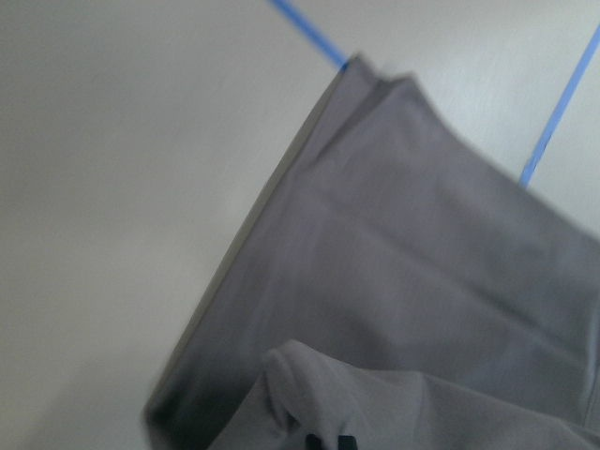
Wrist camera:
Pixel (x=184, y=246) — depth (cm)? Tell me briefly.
About 26.2 centimetres from the camera.
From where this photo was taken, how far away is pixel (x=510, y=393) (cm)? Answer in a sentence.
I'd estimate 34.3 centimetres.
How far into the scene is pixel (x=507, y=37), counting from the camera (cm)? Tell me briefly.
36.9 centimetres from the camera.
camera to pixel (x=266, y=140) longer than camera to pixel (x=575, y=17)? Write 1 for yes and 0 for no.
0
